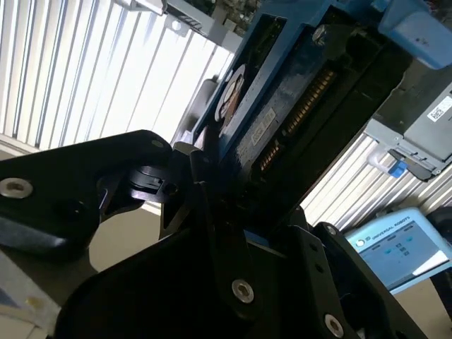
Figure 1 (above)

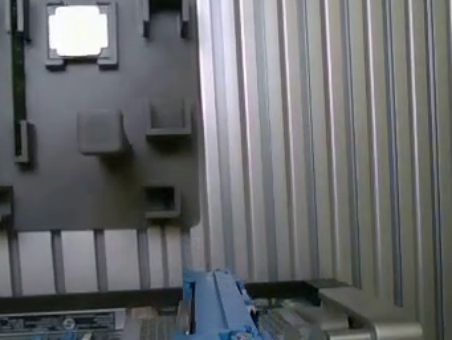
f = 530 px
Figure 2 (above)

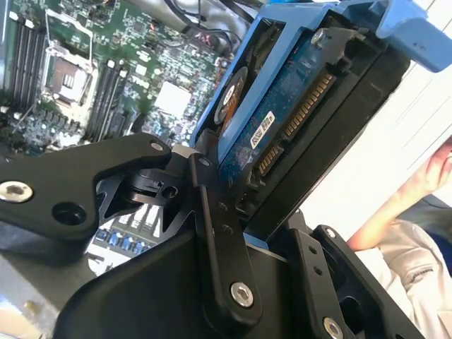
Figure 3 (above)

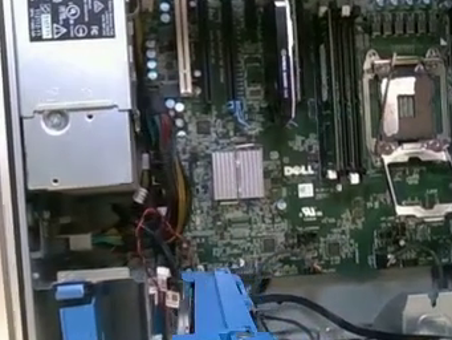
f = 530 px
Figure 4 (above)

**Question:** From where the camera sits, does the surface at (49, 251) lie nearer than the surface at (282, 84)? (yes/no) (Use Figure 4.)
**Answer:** Yes

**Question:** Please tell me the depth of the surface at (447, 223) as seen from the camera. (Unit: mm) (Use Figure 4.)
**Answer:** 498 millimeters

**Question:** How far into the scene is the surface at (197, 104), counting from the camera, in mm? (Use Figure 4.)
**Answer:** 471 millimeters

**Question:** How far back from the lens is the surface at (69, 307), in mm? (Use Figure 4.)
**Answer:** 308 millimeters

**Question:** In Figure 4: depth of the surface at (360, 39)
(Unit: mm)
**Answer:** 495 millimeters

